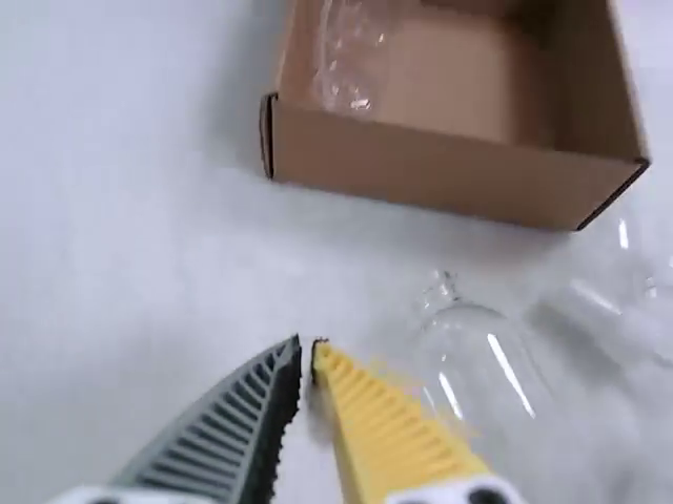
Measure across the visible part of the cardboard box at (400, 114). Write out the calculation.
True span: about 15.7 cm
Edge pixels: (260, 114), (637, 114)
Span in the image = 637 - 260 = 377 px
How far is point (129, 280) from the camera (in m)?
0.20
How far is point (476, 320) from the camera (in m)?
0.21
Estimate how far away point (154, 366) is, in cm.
18.4
